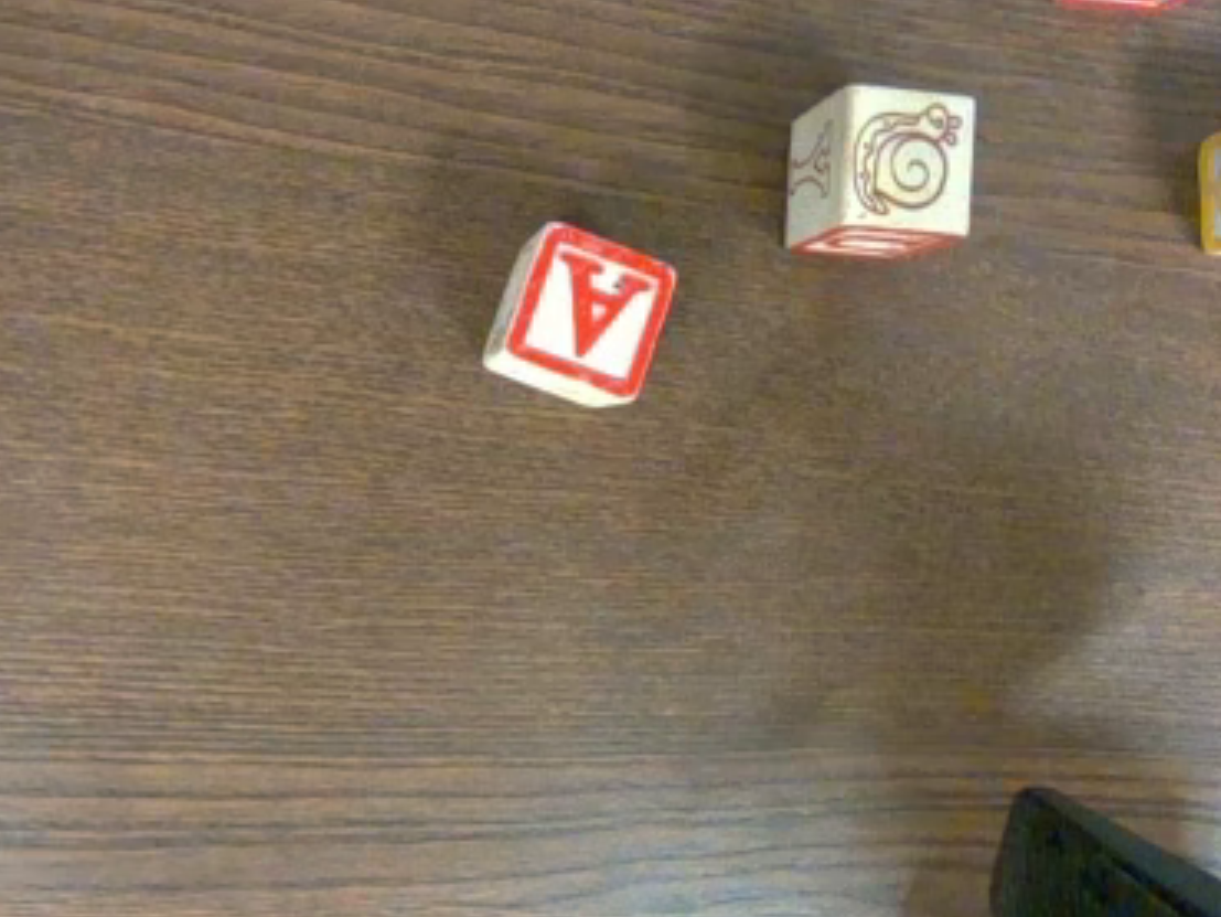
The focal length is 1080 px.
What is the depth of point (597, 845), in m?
0.257
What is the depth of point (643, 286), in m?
0.225
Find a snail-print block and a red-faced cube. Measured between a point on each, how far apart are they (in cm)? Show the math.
Snail-print block: pixel (881, 144), depth ≈ 23.2 cm
Red-faced cube: pixel (587, 302), depth ≈ 22.4 cm
Gap across the image ≈ 7.4 cm
Depth gap = 23.2 - 22.4 = 0.8 cm
Distance = sqrt(gap across the image^2 + depth gap^2) = sqrt(7.4^2 + 0.8^2) = 7.4 cm
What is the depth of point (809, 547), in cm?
26.4
